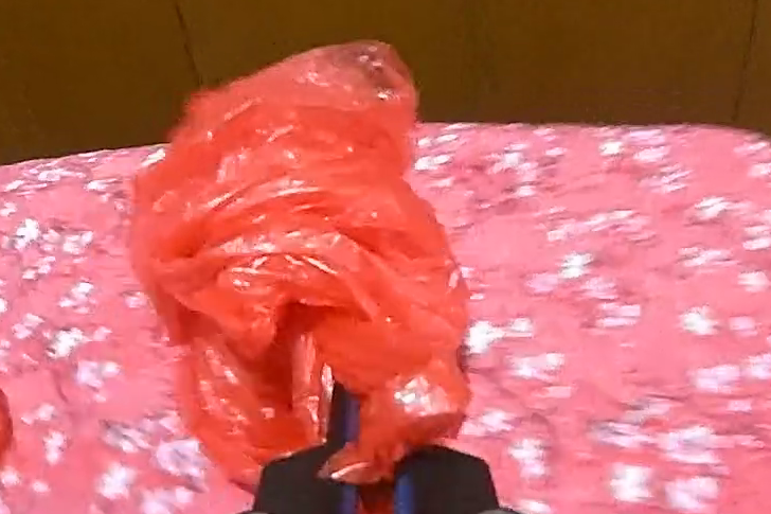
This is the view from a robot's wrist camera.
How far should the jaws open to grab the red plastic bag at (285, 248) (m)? ~0.063 meters
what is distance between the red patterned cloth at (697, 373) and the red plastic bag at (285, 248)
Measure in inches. ~4.7 inches
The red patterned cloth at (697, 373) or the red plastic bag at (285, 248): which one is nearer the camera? the red plastic bag
